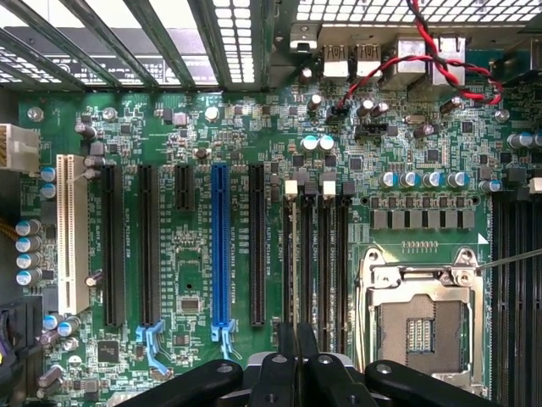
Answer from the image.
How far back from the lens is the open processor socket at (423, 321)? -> It's 19.6cm away.
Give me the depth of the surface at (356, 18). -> Roughly 15.4cm from the viewpoint.
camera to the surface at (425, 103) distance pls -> Somewhere near 19.7cm.
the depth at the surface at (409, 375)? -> 10.0cm from the camera.
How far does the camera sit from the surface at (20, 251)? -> Depth: 18.3cm.
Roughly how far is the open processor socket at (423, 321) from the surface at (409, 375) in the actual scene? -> Roughly 10.9cm in a straight line.
